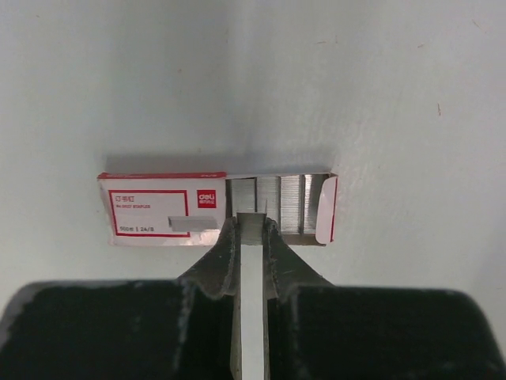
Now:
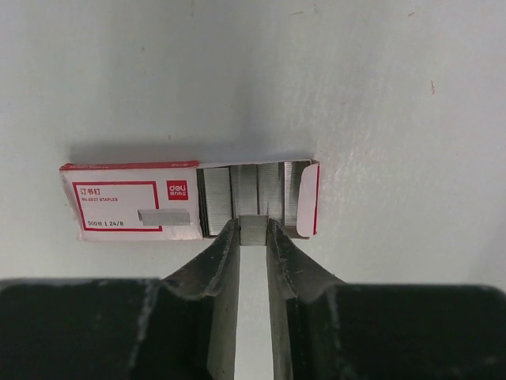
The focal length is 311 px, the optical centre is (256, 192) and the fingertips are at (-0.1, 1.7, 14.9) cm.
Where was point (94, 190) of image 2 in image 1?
[128, 197]
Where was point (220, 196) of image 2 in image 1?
[246, 205]
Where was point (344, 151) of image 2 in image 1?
[359, 166]
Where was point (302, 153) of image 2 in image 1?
[321, 167]
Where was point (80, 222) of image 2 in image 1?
[112, 227]
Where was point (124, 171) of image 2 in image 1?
[157, 180]
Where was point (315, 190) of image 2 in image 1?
[333, 201]
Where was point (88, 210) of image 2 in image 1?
[122, 216]
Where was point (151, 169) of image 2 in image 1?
[183, 179]
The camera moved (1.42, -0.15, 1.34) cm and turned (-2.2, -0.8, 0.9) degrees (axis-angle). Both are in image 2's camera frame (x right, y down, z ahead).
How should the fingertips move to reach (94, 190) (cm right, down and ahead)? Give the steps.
Match in image 1: (128, 197)
Lens distortion: small
Corrected for the turn = (128, 197) rotated by (2.2, 0.8, -0.9) degrees = (133, 187)
Parallax in x = 133 - 94 = 39 px
Pixels from centre = 133 - 256 = -123 px
Depth = (focal length * move right - pixels from centre * move ahead) / parallax = (311 * 1.42 - (-123) * 1.34) / 39 = (441.62 - (-164.82)) / 39 = 606.44 / 39 = 15.5 cm
Right of the camera = (x - centre x) * depth / focal length = (94 - 256) * 15.5 / 311 = -8.1 cm
Down from the camera = (y - centre y) * depth / focal length = (190 - 192) * 15.5 / 311 = -0.1 cm
Offset = (right, down, depth) - fingertips = (-8.1, -0.1, 15.5) - (-0.1, 1.7, 14.9) = (-8.0, -1.8, 0.6) cm
Between the fingers? no
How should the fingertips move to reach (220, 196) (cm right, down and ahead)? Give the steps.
Match in image 1: (246, 205)
Lens distortion: small
Corrected for the turn = (246, 205) rotated by (2.2, 0.8, -0.9) degrees = (250, 193)
Parallax in x = 250 - 220 = 30 px
Pixels from centre = 250 - 256 = -6 px
Depth = (focal length * move right - pixels from centre * move ahead) / parallax = (311 * 1.42 - (-6) * 1.34) / 30 = (441.62 - (-8.04)) / 30 = 449.66 / 30 = 15.0 cm
Right of the camera = (x - centre x) * depth / focal length = (220 - 256) * 15.0 / 311 = -1.7 cm
Down from the camera = (y - centre y) * depth / focal length = (196 - 192) * 15.0 / 311 = 0.2 cm
Offset = (right, down, depth) - fingertips = (-1.7, 0.2, 15.0) - (-0.1, 1.7, 14.9) = (-1.6, -1.5, 0.1) cm
Between the fingers? maybe
